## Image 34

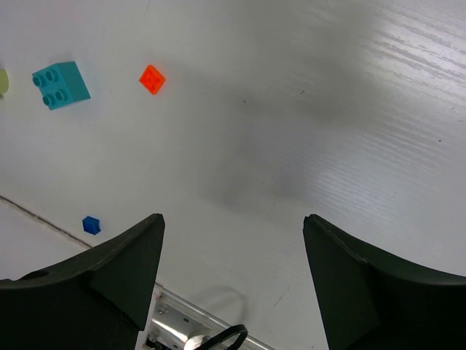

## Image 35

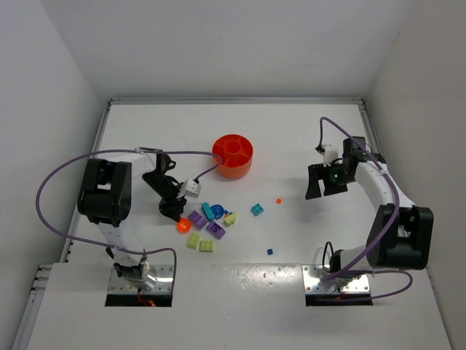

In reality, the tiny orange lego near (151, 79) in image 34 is 2 cm wide.
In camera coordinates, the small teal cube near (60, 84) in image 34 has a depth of 23 cm.
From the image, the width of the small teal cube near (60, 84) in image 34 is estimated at 4 cm.
